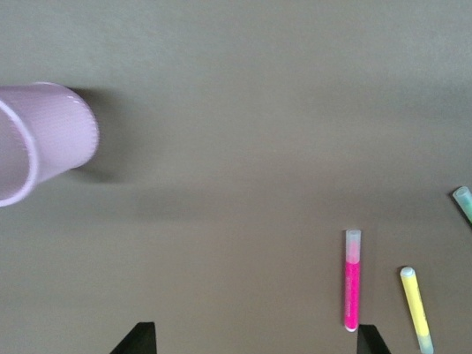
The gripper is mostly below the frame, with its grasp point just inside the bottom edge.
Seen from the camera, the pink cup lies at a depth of 0.251 meters.
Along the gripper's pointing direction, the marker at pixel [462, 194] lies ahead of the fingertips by 0.187 meters.
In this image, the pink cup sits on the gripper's left.
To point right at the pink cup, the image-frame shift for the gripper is up.
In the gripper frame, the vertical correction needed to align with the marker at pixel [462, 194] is 0.067 meters up.
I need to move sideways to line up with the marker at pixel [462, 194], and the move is 0.198 meters to the right.
